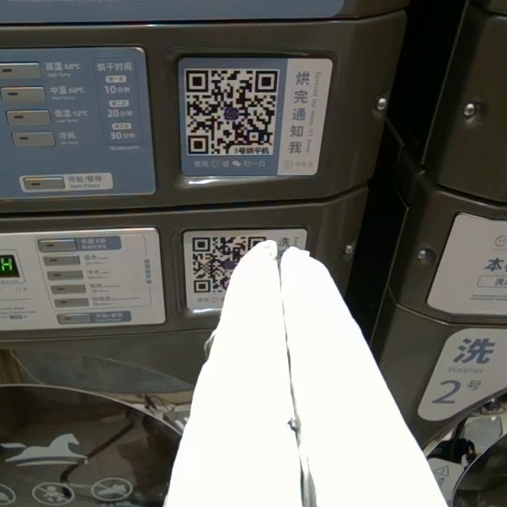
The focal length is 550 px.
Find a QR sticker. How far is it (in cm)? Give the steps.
Location: (232, 94)
Edge pixels: (185, 111), (276, 111)
Size in the image = 276 - 185 = 91 px
Physical size ≈ 6.2 cm
Depth = focal length · physical size / size in the image = 550 · 6.2 / 91 = 37.5 cm
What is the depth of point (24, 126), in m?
0.359
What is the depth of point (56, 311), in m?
0.475
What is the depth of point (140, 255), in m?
0.444
